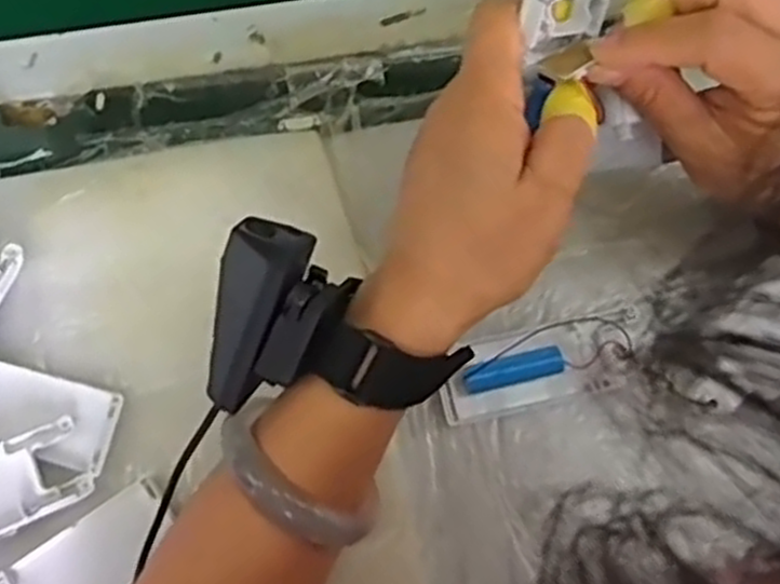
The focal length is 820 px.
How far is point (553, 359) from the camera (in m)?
0.40
